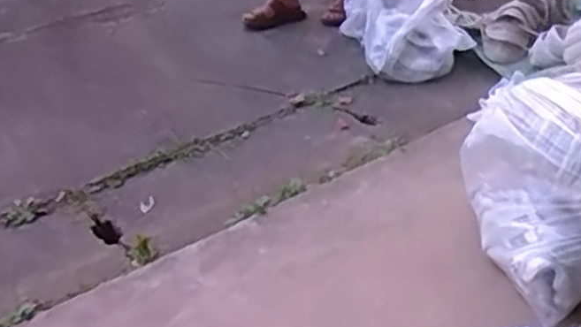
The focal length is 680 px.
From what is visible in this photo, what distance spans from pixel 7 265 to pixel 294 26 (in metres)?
1.674

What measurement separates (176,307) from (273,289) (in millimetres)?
191

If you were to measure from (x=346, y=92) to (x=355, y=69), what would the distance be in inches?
12.89

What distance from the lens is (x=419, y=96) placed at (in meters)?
2.193

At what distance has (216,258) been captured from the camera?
143.6 cm

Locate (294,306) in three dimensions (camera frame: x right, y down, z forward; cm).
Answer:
(0.7, 27.2, 128.2)

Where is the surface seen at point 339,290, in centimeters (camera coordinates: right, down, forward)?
(9.6, 25.1, 133.0)

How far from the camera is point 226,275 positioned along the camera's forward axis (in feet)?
4.538

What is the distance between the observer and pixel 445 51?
235.0cm

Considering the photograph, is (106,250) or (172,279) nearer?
(172,279)

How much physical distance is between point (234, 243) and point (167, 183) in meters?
0.442

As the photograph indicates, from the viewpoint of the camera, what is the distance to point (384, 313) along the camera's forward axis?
125.0 centimetres

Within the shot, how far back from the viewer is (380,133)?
197.3cm

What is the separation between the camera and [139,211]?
5.595 feet

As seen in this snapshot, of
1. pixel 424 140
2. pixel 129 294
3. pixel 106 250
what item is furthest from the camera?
pixel 424 140

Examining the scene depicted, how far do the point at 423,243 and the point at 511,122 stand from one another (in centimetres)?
31.2

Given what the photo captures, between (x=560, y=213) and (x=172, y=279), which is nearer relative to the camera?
(x=560, y=213)

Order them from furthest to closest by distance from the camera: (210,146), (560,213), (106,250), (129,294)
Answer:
(210,146) → (106,250) → (129,294) → (560,213)

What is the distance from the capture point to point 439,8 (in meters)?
2.459

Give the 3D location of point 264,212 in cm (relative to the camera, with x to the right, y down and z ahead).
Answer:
(-6.0, 11.6, 159.4)

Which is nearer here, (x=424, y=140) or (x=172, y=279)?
(x=172, y=279)

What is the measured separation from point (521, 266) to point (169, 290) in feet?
2.228

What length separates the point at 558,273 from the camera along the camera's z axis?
1143 millimetres
